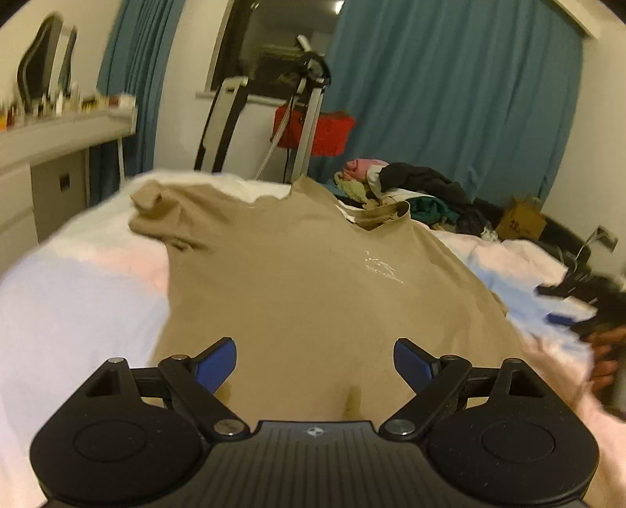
1. From the camera's point of view, is the red basket @ (331, 135) more than 2.4 m away?
Nope.
2. does the tan T-shirt @ (313, 281) sit closer to the lens than pixel (534, 203) does
Yep.
3. Now determine: pixel (327, 310) or pixel (351, 160), which is farther from the camera?
Pixel (351, 160).
4. Can you tell how far pixel (414, 173) is from the camera?
Roughly 1.24 m.
5. Which one is less deep in the scene, pixel (283, 39) or pixel (528, 261)?
Pixel (528, 261).
